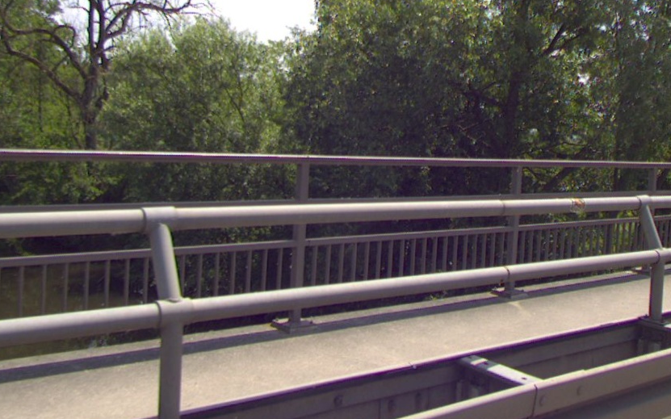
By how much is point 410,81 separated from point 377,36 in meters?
1.33

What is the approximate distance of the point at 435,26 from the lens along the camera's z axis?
636 inches

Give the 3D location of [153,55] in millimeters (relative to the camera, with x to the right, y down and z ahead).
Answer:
(-6163, -5019, 27083)

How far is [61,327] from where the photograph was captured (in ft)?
155

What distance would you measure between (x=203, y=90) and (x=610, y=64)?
13440 millimetres

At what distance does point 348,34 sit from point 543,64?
512 centimetres

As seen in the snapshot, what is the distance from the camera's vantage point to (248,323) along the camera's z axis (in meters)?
31.6

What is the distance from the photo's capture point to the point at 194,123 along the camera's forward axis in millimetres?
26433

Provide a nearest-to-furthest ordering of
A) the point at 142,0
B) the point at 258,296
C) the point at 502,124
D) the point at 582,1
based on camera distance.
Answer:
the point at 582,1, the point at 502,124, the point at 258,296, the point at 142,0

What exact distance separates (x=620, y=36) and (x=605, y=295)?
1135 centimetres

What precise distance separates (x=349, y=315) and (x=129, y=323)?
588 inches

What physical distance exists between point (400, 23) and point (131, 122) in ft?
35.1

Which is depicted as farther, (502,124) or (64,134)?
(64,134)

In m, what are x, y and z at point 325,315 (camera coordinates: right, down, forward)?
(-0.43, 4.09, 32.55)

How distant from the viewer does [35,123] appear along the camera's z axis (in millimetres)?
49312

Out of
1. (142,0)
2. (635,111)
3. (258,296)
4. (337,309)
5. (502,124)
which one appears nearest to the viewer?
(635,111)

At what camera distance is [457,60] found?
1663 centimetres

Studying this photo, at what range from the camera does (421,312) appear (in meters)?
26.4

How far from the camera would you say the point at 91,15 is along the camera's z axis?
48292mm

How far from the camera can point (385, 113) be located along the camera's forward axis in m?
18.7

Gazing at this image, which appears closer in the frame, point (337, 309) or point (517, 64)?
point (517, 64)

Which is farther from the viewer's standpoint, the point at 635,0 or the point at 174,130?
the point at 174,130

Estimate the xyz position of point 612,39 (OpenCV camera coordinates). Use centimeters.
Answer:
(630, -370, 1795)
